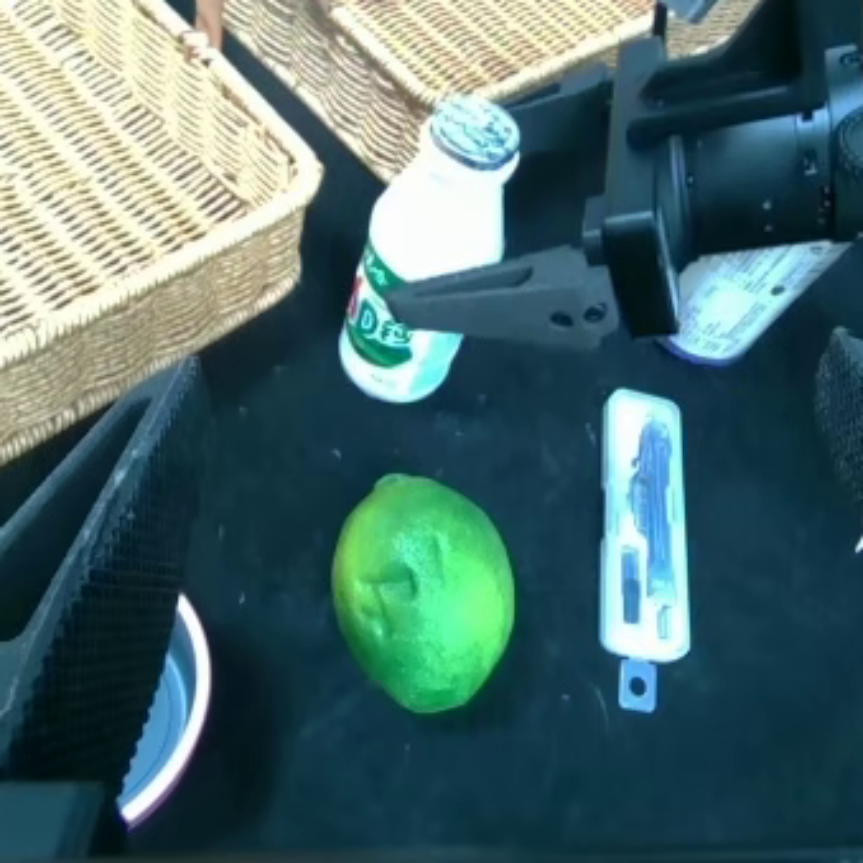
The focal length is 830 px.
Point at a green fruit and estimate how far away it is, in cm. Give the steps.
Pixel: (421, 556)
Opposite edges: (344, 525), (498, 655)
Apparent size = √((498 − 344)² + (655 − 525)²) = 202 px
Physical size ≈ 7.0 cm
Distance from the camera = focal length × physical size ÷ apparent size = 830 × 7.0 ÷ 202 = 28.8 cm
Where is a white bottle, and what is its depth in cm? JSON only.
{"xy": [439, 212], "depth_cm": 28.3}
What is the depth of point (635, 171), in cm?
25.0
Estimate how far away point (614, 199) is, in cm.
24.5
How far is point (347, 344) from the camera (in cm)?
36.7
